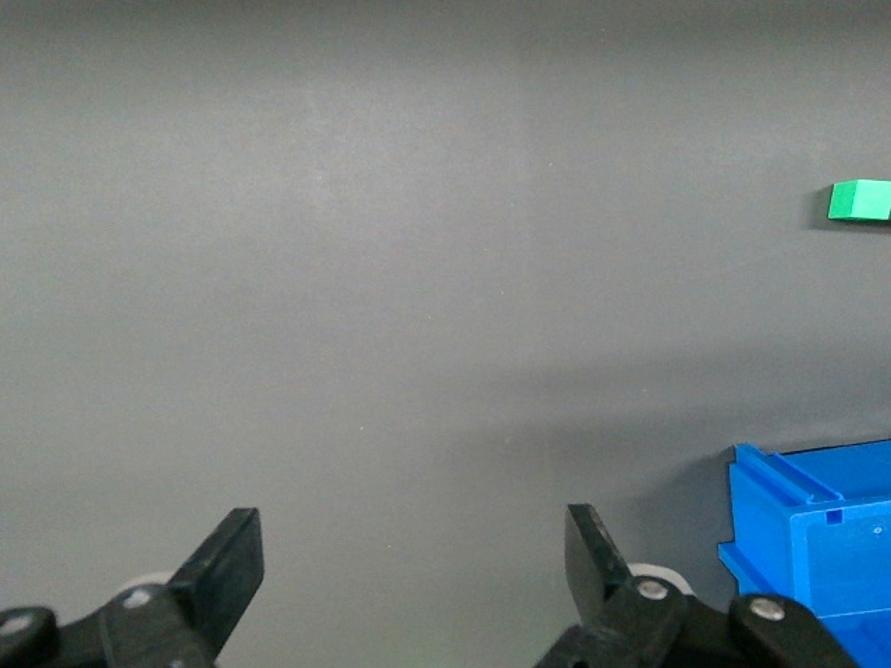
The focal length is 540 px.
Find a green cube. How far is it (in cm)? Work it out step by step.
Pixel: (858, 201)
Edges: (859, 180), (859, 220)
Size in the image = 220 - 180 = 40 px
True size: about 3.7 cm
Depth = focal length * true size / size in the image = 540 * 3.7 / 40 = 50.0 cm
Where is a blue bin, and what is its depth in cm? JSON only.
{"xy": [812, 511], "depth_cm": 44.4}
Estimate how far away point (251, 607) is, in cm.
63.2
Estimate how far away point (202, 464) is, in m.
0.60
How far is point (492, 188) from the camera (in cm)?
54.3
